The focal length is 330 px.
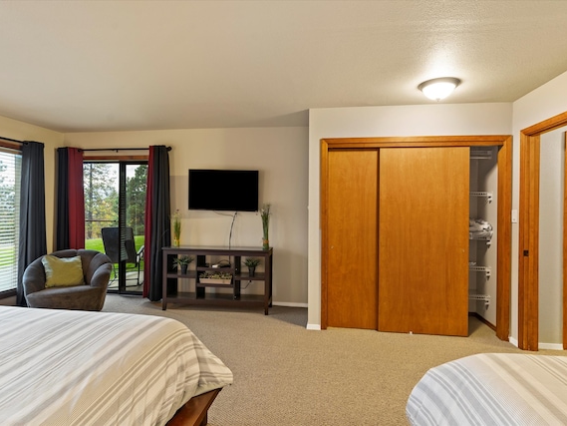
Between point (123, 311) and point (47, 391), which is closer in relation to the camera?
point (47, 391)

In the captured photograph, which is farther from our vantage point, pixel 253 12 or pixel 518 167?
pixel 518 167

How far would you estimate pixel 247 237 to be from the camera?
4538mm

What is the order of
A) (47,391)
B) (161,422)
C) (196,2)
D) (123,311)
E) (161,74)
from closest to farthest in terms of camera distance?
1. (47,391)
2. (161,422)
3. (196,2)
4. (161,74)
5. (123,311)

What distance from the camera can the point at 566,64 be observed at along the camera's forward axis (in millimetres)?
2335

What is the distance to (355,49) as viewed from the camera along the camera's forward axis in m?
2.17

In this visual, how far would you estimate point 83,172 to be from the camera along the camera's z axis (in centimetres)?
488

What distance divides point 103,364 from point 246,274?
118 inches

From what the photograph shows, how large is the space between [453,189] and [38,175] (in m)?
5.01

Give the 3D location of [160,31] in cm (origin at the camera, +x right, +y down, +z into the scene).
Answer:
(-73, -109, 198)

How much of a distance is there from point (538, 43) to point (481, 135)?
1.28 meters

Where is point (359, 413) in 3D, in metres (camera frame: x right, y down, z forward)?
(0.49, 1.29, 2.09)

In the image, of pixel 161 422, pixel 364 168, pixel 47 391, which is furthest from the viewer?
pixel 364 168

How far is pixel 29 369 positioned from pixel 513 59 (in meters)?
3.22

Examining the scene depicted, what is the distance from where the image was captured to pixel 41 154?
14.3ft

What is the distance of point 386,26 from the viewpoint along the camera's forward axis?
1886 millimetres

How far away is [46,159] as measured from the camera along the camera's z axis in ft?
15.3

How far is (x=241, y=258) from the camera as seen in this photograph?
444 cm

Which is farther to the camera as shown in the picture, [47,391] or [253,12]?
[253,12]

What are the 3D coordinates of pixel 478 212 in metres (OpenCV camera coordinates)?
(2.36, -0.01, 3.88)

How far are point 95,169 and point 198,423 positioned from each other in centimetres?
451

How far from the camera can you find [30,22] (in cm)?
191

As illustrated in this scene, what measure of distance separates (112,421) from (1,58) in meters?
2.64
